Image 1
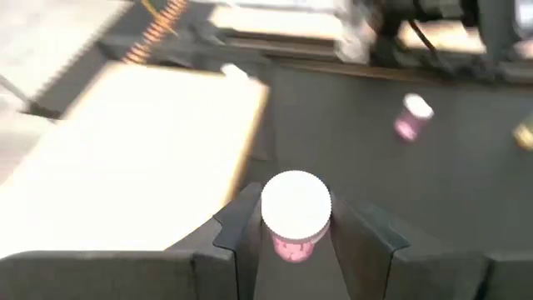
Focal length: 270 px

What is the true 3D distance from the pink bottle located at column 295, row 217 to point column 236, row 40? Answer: 0.559 meters
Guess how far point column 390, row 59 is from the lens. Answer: 0.507 meters
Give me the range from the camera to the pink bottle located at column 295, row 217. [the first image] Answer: 0.102 meters
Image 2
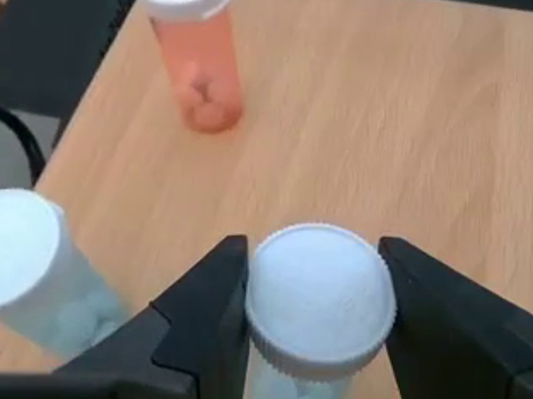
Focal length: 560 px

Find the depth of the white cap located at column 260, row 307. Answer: 0.095 meters
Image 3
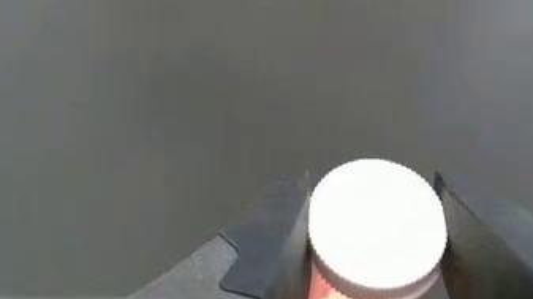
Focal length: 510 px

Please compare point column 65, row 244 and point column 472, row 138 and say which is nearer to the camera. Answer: point column 65, row 244
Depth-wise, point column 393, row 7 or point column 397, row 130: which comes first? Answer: point column 397, row 130
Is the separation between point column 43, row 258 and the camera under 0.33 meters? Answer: yes
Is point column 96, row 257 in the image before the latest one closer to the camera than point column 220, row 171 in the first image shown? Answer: yes
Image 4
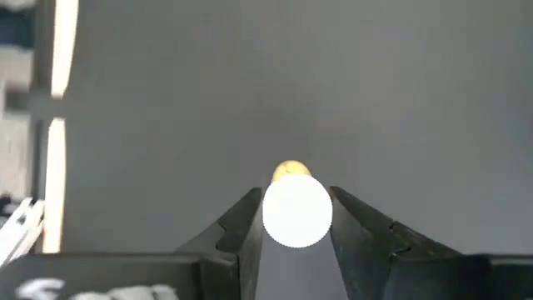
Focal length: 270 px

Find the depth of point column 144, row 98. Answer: 0.227 meters
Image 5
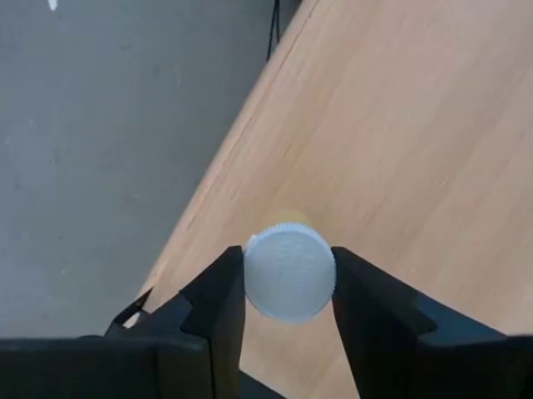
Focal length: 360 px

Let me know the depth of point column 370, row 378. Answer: 0.083 meters
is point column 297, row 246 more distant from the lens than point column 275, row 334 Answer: no
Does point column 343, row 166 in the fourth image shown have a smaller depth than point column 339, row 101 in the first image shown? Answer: yes
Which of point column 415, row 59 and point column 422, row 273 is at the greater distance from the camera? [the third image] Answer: point column 415, row 59
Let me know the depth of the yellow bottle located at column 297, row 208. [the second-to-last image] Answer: 0.102 meters
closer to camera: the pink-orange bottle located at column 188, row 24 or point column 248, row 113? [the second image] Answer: the pink-orange bottle located at column 188, row 24
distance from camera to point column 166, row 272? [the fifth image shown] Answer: 0.183 meters
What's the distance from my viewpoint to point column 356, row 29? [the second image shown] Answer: 0.214 meters
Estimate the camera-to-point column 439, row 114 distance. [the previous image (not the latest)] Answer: 0.217 meters
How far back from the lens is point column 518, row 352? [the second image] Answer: 0.064 meters
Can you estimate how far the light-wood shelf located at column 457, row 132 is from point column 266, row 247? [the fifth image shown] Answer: 0.114 meters
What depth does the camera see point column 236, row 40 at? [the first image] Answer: 0.585 meters
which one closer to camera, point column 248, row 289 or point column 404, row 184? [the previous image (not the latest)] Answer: point column 248, row 289
